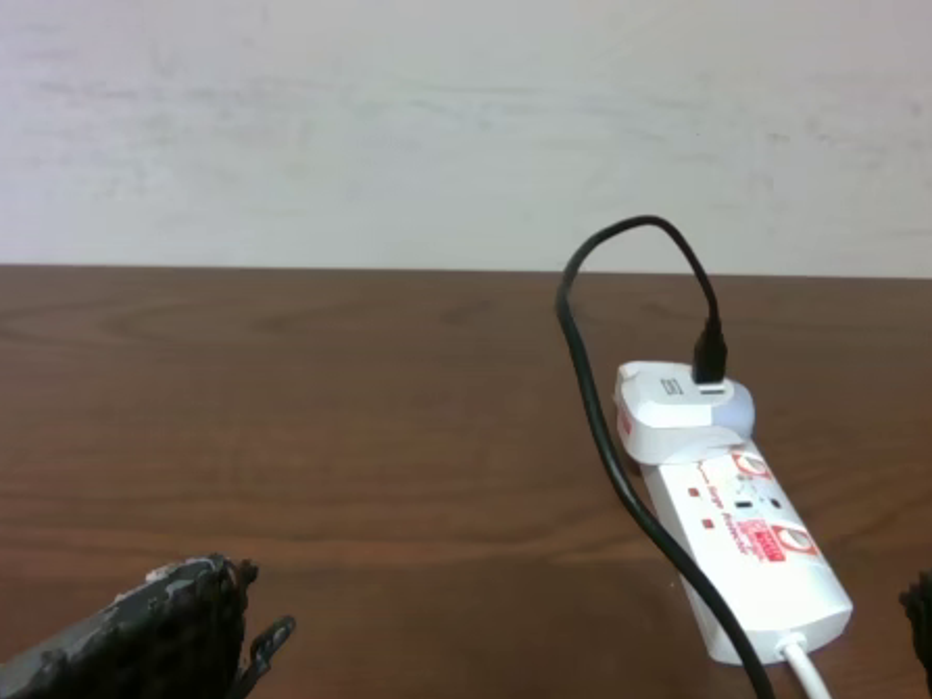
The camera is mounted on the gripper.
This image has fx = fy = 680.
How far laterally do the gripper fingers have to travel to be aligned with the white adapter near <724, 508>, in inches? 3.0in to the right
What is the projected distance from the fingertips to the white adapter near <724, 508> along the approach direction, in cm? 20.2cm
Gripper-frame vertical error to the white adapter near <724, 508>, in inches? 5.0in down
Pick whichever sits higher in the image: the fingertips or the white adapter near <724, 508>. the white adapter near <724, 508>
